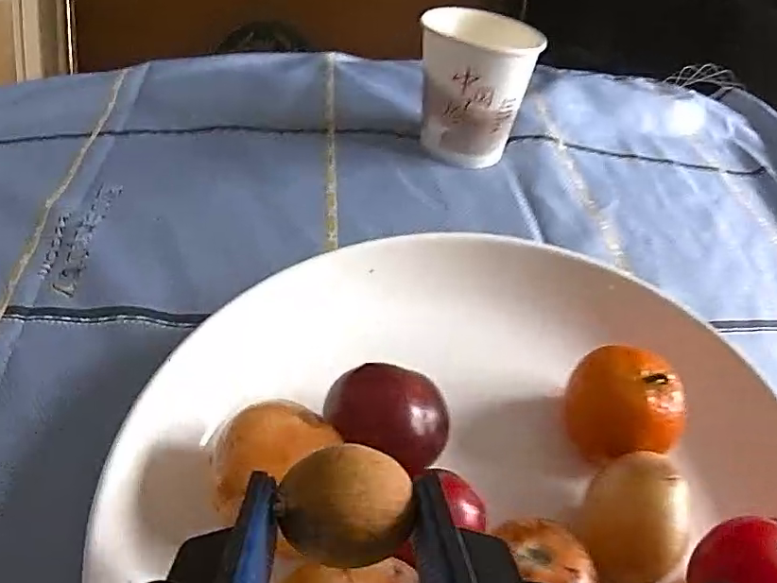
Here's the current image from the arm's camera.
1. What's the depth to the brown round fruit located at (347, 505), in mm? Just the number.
109
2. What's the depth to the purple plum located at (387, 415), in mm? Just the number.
169
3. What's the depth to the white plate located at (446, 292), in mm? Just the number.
232
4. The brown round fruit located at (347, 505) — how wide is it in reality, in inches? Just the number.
1.1
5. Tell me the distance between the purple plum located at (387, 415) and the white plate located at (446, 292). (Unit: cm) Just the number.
8.1
